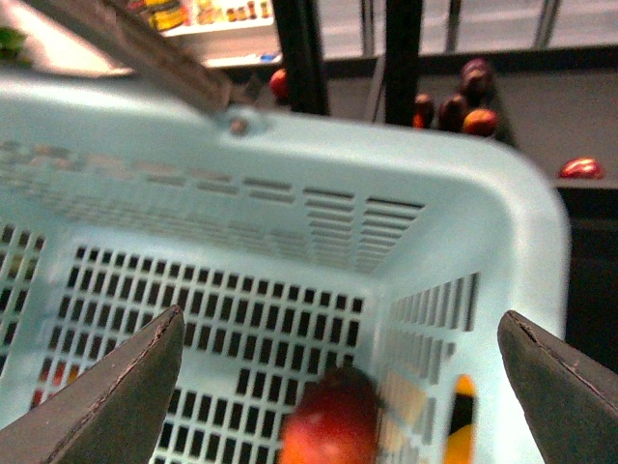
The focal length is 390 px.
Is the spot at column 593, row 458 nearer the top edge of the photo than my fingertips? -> No.
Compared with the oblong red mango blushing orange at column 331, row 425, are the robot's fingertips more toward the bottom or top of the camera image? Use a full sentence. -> The robot's fingertips are nearer the top of the camera image than the oblong red mango blushing orange at column 331, row 425.
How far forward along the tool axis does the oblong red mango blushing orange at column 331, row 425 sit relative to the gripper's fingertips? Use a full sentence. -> The forward offset of the oblong red mango blushing orange at column 331, row 425 from the gripper's fingertips along the approach axis is 3.5 in.
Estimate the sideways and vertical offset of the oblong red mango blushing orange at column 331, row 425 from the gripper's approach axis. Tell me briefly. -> It's 0.3 in right and 6.9 in down.
